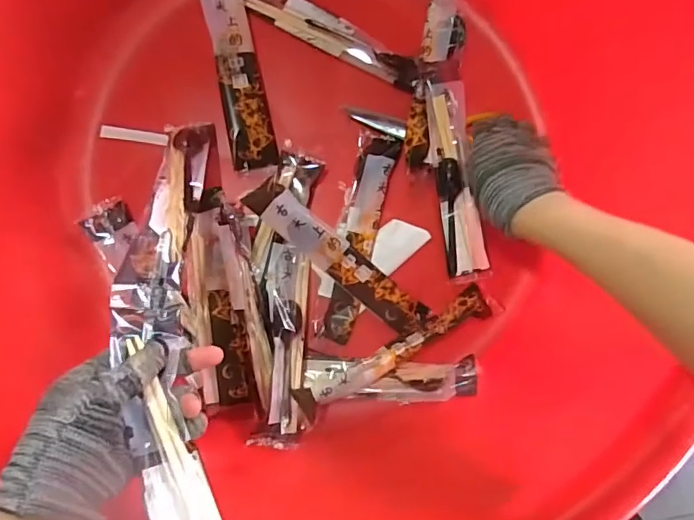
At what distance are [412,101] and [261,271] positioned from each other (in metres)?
0.244

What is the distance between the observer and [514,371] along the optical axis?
50.7 centimetres

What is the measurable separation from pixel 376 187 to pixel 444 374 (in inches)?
8.33

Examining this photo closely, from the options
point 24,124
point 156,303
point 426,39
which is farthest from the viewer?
point 426,39

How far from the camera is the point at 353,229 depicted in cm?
54.6

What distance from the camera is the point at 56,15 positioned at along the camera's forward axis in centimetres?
50.4

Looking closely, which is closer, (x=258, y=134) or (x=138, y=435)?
(x=138, y=435)

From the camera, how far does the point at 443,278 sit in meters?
0.557

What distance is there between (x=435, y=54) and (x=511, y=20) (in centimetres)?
8.9

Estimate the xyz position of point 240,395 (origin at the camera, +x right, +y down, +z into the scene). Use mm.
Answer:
(-108, 138, 530)

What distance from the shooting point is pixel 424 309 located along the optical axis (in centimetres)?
55.5

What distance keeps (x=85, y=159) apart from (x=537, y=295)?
497 mm

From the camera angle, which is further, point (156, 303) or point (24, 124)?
point (24, 124)

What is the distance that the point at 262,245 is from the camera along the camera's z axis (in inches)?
21.64

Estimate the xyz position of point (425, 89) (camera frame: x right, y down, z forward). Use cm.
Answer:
(8.3, -17.9, 53.9)

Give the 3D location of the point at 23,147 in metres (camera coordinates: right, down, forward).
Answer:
(-0.313, -0.109, 0.511)

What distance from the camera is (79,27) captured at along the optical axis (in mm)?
524

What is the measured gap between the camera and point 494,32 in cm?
55.3

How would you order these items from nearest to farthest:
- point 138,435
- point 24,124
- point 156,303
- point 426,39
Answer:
1. point 138,435
2. point 156,303
3. point 24,124
4. point 426,39

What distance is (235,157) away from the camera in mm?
546

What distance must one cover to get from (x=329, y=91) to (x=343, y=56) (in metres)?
0.039

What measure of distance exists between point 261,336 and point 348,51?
32.0cm
